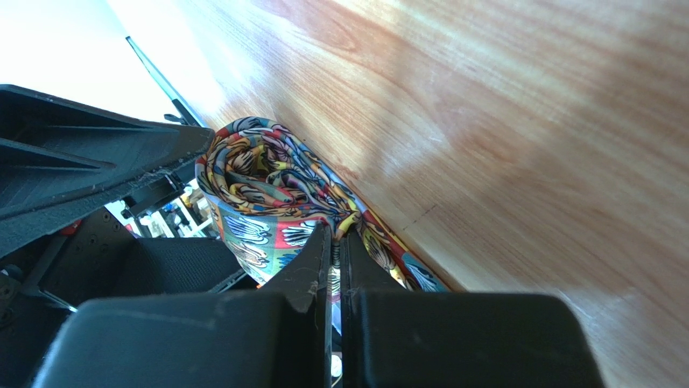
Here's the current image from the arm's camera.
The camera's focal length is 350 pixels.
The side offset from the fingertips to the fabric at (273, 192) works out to 27 mm to the left.
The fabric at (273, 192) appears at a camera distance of 146 mm.
